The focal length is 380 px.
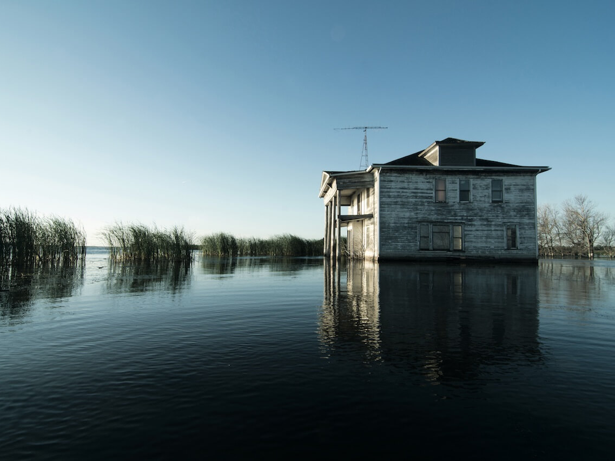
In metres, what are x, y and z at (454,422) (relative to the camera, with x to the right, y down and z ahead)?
(0.99, 1.31, 2.58)

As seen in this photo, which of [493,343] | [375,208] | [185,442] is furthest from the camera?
[375,208]

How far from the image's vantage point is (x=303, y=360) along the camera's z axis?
13.0 feet

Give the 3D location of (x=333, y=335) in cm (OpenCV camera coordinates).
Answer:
(35, 140, 504)

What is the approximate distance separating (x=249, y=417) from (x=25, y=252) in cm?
2173

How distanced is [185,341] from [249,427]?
2.57 m

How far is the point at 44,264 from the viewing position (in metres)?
21.2

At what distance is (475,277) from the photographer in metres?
13.8

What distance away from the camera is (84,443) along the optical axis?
2.32 m

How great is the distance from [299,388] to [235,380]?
0.62m

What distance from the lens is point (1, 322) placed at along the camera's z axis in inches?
231

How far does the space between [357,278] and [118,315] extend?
8462mm

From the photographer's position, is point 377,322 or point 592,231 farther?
point 592,231

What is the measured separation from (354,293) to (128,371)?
20.5 ft

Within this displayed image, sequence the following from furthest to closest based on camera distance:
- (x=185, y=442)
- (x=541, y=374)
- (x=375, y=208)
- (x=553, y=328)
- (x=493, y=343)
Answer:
1. (x=375, y=208)
2. (x=553, y=328)
3. (x=493, y=343)
4. (x=541, y=374)
5. (x=185, y=442)

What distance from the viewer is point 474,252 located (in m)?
23.9

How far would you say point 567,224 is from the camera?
49.6 meters

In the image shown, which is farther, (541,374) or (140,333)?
(140,333)

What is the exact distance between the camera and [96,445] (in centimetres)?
230

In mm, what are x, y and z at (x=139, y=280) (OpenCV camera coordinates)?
(-5735, 1724, 12909)

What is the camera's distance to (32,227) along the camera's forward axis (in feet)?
63.9

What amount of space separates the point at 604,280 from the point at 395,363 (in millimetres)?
14157

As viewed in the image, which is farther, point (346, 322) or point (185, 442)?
point (346, 322)
